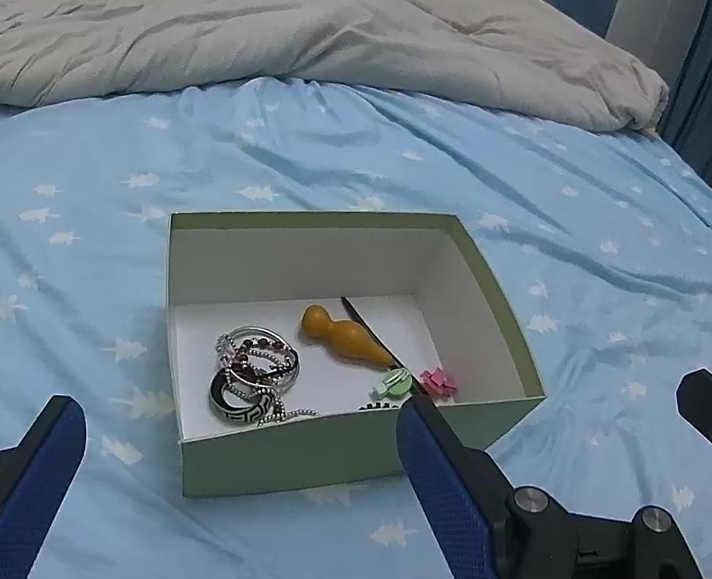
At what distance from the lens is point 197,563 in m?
0.28

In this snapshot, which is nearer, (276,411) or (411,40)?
(276,411)

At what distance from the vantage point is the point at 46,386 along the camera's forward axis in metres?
0.32

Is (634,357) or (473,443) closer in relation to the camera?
(473,443)

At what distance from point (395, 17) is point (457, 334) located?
0.78m

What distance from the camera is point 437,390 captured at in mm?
407

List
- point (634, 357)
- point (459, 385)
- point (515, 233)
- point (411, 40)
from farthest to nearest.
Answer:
point (411, 40)
point (515, 233)
point (634, 357)
point (459, 385)

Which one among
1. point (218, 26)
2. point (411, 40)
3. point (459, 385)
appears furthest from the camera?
point (411, 40)

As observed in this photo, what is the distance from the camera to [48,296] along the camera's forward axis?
0.37 meters

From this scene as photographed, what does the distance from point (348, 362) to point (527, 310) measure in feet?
0.73

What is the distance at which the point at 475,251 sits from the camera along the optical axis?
0.39 meters

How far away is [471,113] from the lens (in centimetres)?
79.4

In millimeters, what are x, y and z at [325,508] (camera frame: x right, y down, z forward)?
(-16, 159, 328)

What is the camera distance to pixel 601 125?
924 millimetres

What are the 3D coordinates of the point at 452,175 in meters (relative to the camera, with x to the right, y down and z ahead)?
(0.137, -0.153, 0.649)

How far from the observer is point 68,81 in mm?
562

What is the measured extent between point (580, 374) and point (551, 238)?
0.20 meters

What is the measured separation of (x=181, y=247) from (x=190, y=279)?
0.04 metres

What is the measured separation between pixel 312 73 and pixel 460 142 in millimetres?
262

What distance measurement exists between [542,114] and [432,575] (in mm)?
849

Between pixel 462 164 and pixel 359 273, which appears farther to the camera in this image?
pixel 462 164

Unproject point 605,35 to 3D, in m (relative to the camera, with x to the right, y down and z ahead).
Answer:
(1.113, -1.005, 1.631)

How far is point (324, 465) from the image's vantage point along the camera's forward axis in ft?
0.99
